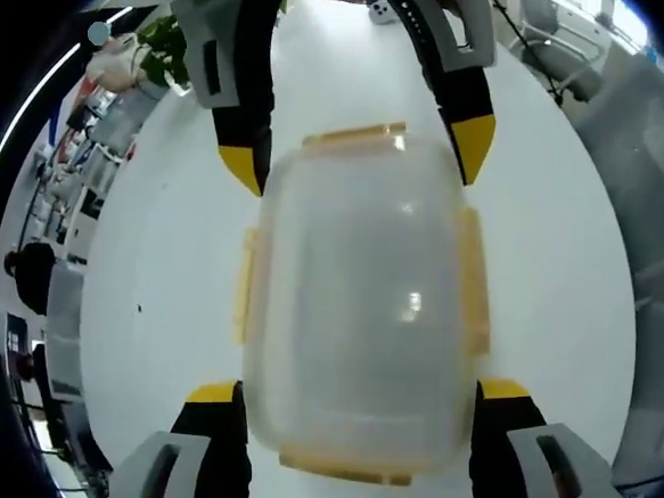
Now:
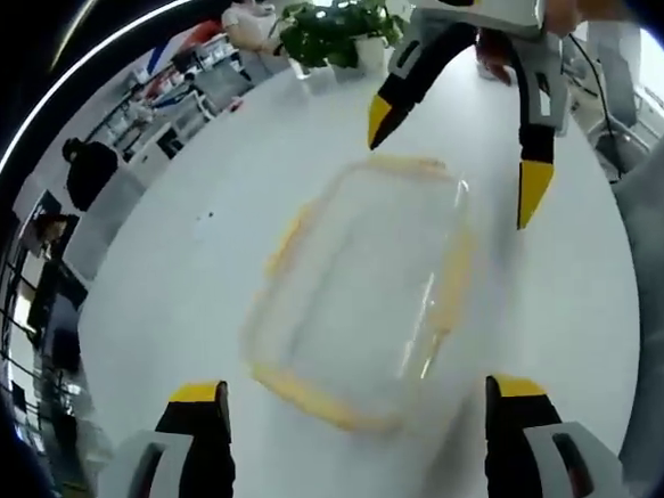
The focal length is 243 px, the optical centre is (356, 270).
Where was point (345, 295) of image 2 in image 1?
[292, 385]
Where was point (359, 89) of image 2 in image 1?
hidden
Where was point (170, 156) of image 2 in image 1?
[96, 217]
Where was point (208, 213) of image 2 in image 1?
[137, 306]
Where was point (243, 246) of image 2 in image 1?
[178, 344]
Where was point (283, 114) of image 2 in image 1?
[169, 150]
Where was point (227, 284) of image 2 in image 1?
[184, 389]
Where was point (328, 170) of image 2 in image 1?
[222, 218]
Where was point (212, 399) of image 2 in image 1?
on the gripper
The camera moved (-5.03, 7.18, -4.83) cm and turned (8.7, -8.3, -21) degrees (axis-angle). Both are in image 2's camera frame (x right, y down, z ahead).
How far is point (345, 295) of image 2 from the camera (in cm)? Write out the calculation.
In image 1: (292, 385)
Lens distortion: too large to triangulate
Estimated depth ~ 20.9 cm
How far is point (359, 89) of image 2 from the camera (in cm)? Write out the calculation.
In image 1: hidden, so can't triangulate
Estimated depth ~ 45.3 cm
